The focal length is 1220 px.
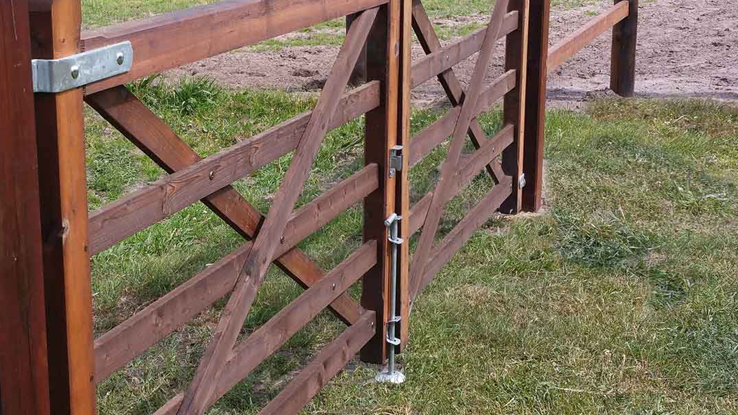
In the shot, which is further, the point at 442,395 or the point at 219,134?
the point at 219,134

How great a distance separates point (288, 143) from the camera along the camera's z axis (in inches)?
143

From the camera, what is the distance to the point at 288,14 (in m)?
3.35

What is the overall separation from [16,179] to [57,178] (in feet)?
0.75

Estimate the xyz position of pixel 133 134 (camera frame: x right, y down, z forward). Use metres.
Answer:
(-0.50, -0.16, 2.56)

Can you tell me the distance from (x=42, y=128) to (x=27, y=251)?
0.26 metres

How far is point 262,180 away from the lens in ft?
21.9

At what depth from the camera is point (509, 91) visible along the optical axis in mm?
6195

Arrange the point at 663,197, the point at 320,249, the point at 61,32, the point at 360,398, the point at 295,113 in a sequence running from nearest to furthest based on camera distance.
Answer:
the point at 61,32 < the point at 360,398 < the point at 320,249 < the point at 663,197 < the point at 295,113

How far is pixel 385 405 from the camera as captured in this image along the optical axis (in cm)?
416

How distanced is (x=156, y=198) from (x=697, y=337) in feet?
8.82

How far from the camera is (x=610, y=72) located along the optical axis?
9.69m

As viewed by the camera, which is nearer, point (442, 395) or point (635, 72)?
point (442, 395)

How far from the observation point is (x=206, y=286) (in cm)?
321

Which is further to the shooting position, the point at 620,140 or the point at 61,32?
the point at 620,140

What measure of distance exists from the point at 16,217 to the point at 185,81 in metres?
6.88

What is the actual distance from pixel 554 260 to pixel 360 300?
1293 mm

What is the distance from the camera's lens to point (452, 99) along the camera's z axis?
5454mm

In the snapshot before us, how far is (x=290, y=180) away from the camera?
3.37 metres

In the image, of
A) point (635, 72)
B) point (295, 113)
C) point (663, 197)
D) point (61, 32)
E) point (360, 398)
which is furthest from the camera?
point (635, 72)

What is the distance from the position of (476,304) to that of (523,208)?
1533mm

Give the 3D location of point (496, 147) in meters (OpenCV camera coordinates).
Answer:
(0.60, -0.29, 5.95)

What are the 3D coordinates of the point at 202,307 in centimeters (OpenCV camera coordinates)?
(-44, 27, 323)
